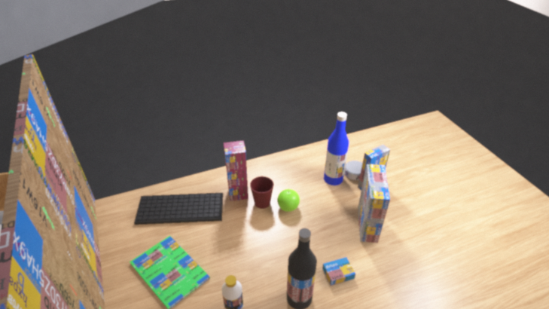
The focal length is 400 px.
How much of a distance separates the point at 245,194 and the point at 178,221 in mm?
252

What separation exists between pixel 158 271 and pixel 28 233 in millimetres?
576

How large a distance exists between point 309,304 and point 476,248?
0.599 meters

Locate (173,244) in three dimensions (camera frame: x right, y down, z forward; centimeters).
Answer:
(-33.0, 29.5, 128.9)

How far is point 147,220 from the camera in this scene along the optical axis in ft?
4.468

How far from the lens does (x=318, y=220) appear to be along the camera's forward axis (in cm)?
138.3

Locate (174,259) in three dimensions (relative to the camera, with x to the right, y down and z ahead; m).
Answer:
(-0.317, 0.333, 1.244)

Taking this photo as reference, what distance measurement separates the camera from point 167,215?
4.517 ft

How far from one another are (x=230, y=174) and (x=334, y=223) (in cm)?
39.9

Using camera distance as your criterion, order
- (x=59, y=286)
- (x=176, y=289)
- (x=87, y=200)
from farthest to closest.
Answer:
(x=87, y=200)
(x=176, y=289)
(x=59, y=286)

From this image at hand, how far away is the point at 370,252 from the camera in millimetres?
1281

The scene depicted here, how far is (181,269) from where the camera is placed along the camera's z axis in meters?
1.216

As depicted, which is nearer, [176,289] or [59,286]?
[59,286]

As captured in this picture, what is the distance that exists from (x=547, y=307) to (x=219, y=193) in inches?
42.79

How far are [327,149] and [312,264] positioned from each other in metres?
0.531

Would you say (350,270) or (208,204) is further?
(208,204)

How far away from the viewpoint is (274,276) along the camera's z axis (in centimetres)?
120.9

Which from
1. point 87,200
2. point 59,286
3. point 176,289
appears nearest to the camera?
point 59,286

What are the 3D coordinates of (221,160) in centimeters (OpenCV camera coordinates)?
(-37.4, 4.6, 276.7)

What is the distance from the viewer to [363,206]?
4.271 feet

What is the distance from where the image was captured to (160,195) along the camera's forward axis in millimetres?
1453

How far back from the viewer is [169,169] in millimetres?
2699
